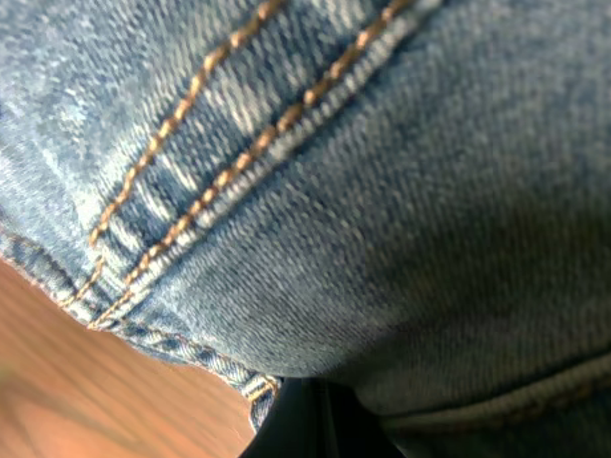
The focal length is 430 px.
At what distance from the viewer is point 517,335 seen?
0.074 meters

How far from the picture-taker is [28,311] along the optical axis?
6.28 inches

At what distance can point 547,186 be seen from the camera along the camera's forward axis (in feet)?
0.202

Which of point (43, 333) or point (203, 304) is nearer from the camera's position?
point (203, 304)

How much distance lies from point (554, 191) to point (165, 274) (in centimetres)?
7.7

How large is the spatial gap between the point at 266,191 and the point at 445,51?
0.036 metres

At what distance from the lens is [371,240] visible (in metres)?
0.074

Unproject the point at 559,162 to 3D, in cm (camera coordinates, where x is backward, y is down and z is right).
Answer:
(-6.0, -1.0, 3.6)

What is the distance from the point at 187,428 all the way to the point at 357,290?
0.094 metres

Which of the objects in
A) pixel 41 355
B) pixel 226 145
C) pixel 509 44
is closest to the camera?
pixel 509 44

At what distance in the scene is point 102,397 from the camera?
15.6cm

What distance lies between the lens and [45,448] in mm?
190

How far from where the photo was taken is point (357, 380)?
90mm

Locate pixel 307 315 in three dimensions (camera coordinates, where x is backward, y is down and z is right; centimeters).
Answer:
(-8.4, 1.7, 0.0)

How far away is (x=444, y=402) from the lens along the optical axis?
0.272 ft

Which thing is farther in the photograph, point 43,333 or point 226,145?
point 43,333

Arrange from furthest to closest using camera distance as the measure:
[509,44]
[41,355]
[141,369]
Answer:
[41,355]
[141,369]
[509,44]

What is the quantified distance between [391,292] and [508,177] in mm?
28

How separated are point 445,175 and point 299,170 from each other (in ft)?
0.078

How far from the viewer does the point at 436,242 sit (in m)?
0.071

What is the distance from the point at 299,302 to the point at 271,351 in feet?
0.055

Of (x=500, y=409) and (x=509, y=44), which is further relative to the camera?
(x=500, y=409)

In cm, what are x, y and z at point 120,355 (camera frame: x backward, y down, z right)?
(-14.3, 4.2, -6.1)
